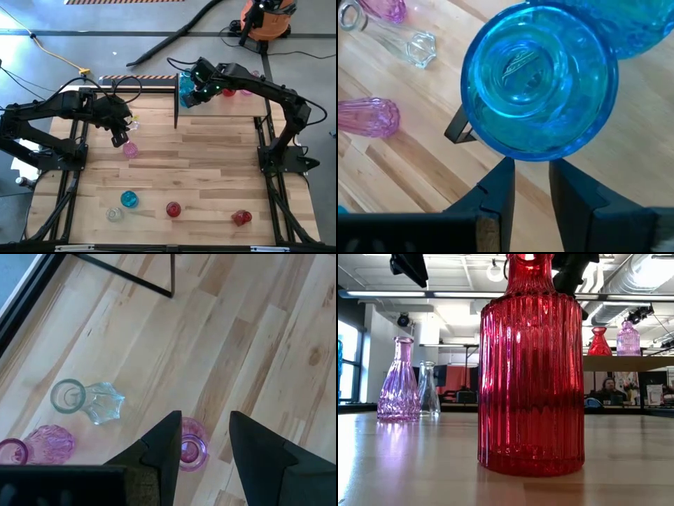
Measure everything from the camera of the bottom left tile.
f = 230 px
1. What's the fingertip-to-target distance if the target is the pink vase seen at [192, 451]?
The gap is 11.5 centimeters.
